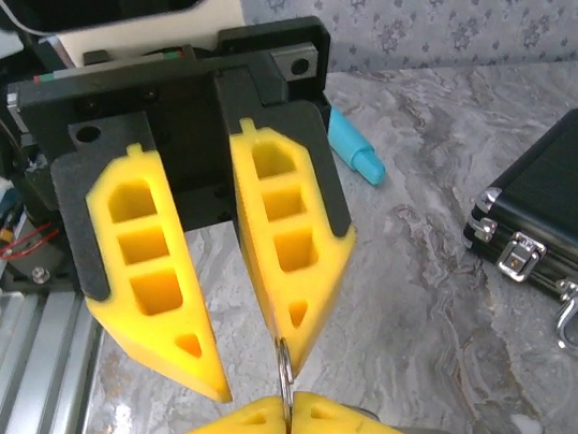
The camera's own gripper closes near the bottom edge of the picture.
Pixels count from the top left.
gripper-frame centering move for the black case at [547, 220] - 0.200 m to the right, 0.037 m down
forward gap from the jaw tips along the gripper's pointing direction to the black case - 0.227 m
